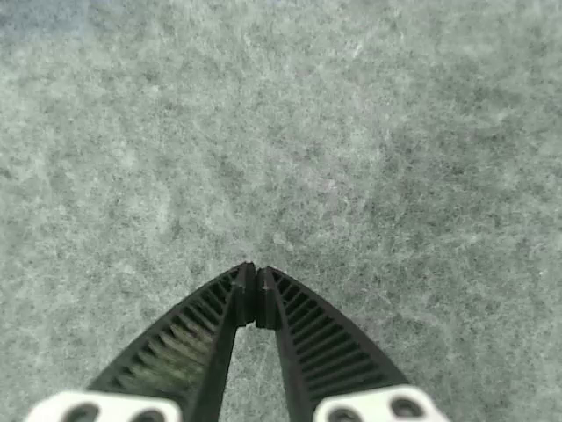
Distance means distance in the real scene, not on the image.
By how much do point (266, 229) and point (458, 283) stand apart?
0.234 ft

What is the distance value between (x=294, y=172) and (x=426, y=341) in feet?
0.247

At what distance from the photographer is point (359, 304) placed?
13.9 centimetres

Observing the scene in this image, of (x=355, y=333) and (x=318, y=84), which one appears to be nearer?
(x=355, y=333)

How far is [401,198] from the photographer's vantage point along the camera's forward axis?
0.476 feet

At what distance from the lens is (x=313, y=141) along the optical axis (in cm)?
14.6

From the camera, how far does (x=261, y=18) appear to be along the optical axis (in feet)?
0.498

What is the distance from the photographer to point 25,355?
0.427ft

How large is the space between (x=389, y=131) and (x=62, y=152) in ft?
0.387

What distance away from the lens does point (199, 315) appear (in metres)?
0.102

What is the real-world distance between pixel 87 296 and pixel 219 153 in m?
0.066

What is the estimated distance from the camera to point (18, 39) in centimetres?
14.5

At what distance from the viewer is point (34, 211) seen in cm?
13.7

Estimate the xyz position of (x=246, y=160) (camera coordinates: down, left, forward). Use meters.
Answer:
(-0.019, 0.016, 0.144)

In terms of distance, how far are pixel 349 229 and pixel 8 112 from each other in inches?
5.07

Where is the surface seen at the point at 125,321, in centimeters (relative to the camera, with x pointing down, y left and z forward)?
(3.7, 5.5, 13.4)

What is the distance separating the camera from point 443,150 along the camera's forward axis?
149 millimetres

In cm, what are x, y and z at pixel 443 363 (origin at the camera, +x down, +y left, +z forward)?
(5.3, -5.3, 13.8)

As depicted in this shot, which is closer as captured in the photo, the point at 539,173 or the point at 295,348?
the point at 295,348
